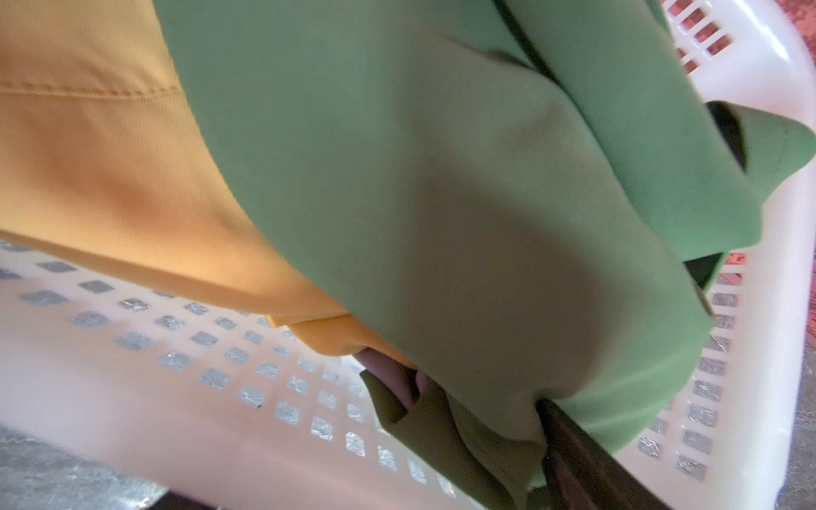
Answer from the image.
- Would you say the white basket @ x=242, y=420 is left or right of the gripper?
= left
